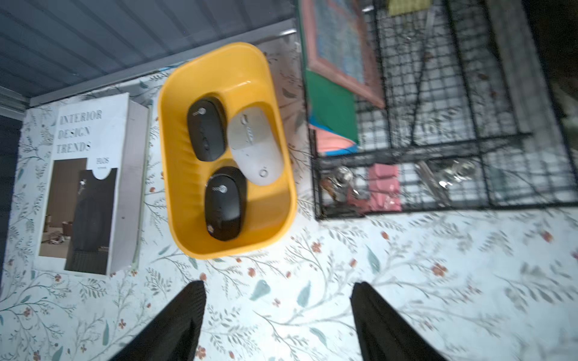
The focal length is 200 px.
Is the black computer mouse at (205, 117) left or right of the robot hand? left
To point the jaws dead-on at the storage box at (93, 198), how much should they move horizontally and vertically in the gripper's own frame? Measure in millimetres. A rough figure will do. 298 millimetres to the left / 84 millimetres down
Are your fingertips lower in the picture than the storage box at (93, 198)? yes
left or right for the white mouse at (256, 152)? left
